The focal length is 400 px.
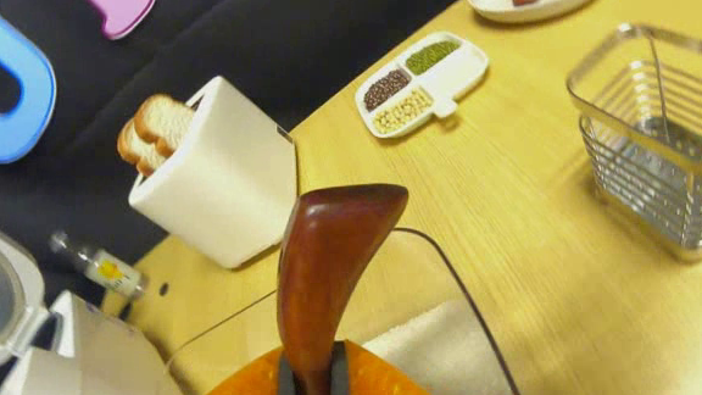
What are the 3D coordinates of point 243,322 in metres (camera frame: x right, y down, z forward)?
(-0.110, 0.150, 0.377)

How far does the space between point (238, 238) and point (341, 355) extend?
30.7 centimetres

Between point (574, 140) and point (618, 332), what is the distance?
166 millimetres

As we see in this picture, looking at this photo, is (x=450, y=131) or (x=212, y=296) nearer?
(x=450, y=131)

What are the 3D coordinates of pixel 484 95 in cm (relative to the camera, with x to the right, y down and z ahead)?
(13.7, -11.4, 36.4)

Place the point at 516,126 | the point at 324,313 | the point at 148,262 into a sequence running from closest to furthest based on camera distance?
1. the point at 324,313
2. the point at 516,126
3. the point at 148,262

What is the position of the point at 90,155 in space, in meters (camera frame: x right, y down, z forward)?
(-0.480, -0.083, 0.600)

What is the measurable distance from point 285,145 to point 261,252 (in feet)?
0.531

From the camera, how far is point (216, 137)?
366 mm

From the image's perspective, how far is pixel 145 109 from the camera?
0.362m

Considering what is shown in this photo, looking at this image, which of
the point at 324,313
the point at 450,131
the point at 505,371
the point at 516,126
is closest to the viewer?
the point at 324,313

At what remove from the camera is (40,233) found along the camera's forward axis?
0.599m

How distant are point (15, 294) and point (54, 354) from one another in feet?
0.735

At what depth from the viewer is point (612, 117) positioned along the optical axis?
0.157 metres

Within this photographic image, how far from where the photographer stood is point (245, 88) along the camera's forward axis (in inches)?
24.49

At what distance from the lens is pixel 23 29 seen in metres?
0.428

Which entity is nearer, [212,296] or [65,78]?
[212,296]

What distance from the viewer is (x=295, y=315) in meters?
0.100

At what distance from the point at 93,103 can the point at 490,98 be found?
625 millimetres

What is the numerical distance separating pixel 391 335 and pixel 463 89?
279 millimetres

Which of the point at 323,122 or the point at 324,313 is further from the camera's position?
the point at 323,122

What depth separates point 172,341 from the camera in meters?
0.429

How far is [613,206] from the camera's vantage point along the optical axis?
0.213 m
